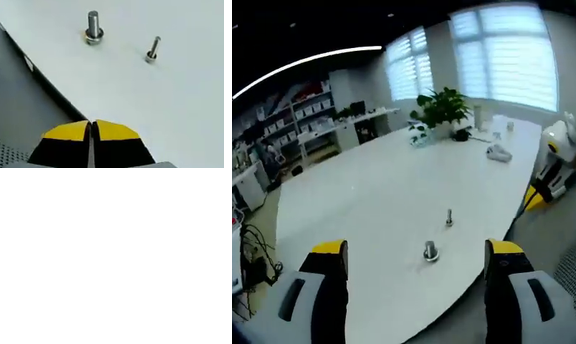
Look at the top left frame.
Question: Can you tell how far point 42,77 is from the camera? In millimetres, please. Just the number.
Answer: 301

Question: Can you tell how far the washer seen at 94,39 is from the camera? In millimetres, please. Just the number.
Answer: 328

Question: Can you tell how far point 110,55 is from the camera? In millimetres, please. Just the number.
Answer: 329

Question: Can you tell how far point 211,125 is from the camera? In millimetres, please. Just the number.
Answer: 269

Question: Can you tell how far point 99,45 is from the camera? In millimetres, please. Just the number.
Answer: 339

